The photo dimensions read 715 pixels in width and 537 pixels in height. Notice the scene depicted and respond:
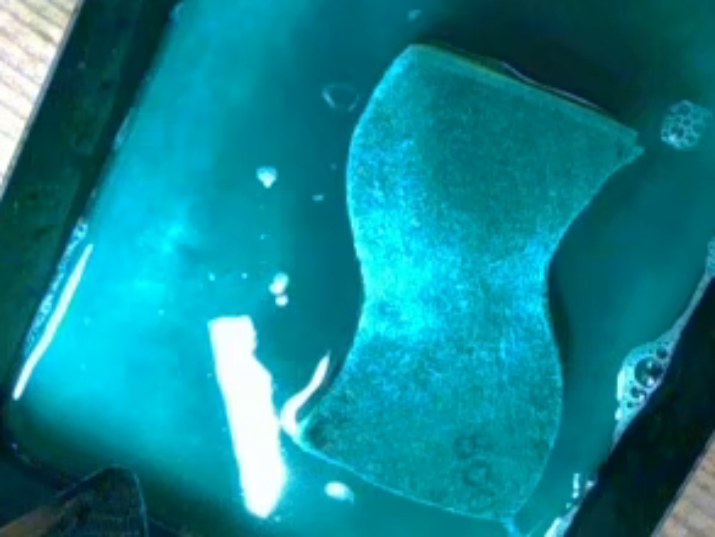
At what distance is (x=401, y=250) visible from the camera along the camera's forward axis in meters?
0.231

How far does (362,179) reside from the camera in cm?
22.9

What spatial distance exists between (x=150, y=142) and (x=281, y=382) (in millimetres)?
80

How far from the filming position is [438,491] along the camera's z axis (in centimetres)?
24.9

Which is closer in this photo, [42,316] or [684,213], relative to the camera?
[684,213]

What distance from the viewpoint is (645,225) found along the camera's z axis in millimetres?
224

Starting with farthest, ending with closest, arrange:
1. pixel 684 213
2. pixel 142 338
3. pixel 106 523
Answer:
pixel 142 338 > pixel 684 213 > pixel 106 523

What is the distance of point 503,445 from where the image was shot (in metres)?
0.242

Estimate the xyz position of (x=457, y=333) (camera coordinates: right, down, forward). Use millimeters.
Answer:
(30, 19, 235)

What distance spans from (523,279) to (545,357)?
2.6 cm

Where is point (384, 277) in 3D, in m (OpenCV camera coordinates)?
(0.009, 0.002, 0.234)

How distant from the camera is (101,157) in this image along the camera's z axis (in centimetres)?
23.6

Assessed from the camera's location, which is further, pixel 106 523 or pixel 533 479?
pixel 533 479

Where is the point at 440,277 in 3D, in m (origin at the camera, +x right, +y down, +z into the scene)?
(0.025, 0.002, 0.231)

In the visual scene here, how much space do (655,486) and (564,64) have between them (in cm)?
12.5

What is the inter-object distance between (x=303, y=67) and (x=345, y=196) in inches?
1.51

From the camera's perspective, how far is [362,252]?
234 millimetres

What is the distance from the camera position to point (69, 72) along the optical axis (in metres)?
0.211

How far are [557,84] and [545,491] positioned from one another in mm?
125

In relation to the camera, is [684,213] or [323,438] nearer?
[684,213]

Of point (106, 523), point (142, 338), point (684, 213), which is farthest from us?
point (142, 338)

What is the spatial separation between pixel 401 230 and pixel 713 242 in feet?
0.302

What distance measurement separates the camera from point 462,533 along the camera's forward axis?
0.252 metres
